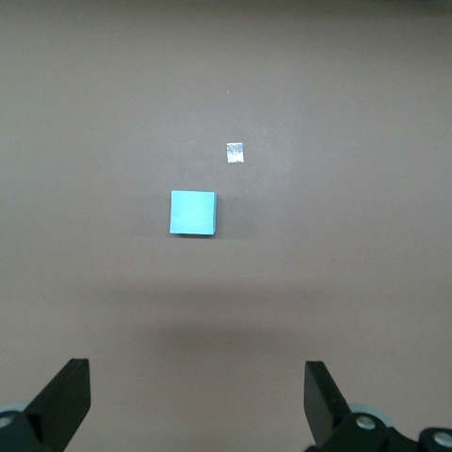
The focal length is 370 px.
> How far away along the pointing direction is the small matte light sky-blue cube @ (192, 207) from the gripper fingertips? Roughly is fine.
36 centimetres
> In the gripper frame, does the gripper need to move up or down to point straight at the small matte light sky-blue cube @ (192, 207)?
up
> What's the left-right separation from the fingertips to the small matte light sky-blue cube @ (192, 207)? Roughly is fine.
left: 3 centimetres
